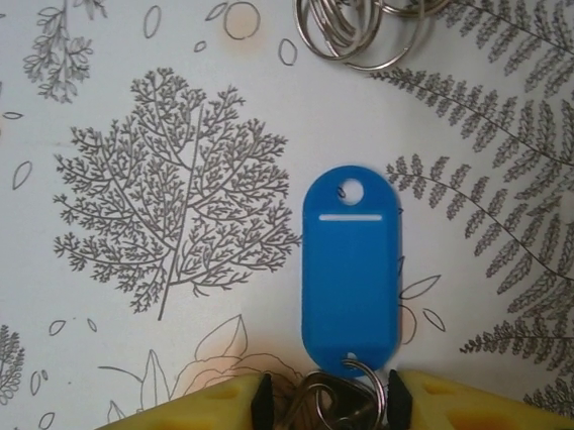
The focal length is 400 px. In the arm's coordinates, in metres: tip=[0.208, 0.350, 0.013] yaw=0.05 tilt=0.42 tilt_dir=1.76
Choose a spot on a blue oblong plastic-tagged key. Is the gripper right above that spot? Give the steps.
Blue oblong plastic-tagged key: pixel (348, 266)
Going straight down, the gripper lands at: (331, 387)
Gap right in the picture ≈ 0.003 m
Gap up in the picture ≈ 0.030 m
Picture right, in the arm's axes = (cos(yaw), sin(yaw)) = (cos(0.05), sin(0.05)) = (0.999, 0.050)
Picture up, in the arm's axes = (-sin(yaw), cos(yaw)) = (-0.050, 0.999)
Move = gap right * picture right + gap up * picture up = 0.003 * (0.999, 0.050) + 0.030 * (-0.050, 0.999) = (0.001, 0.030) m
New position = tip + move = (0.208, 0.350) + (0.001, 0.030) = (0.209, 0.380) m
Length of the move = sqrt(0.001^2 + 0.030^2) = 0.030 m
Lined up (within 0.02 m)? 0.030 >= 0.02, so no
